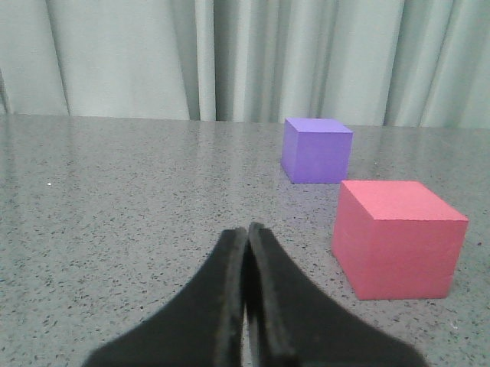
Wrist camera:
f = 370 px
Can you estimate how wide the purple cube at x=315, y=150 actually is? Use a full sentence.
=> The estimated width of the purple cube at x=315, y=150 is 0.080 m.
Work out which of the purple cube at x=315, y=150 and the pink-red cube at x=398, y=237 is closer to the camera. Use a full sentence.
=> Comparing the purple cube at x=315, y=150 and the pink-red cube at x=398, y=237, the smaller distance from the camera belongs to the pink-red cube.
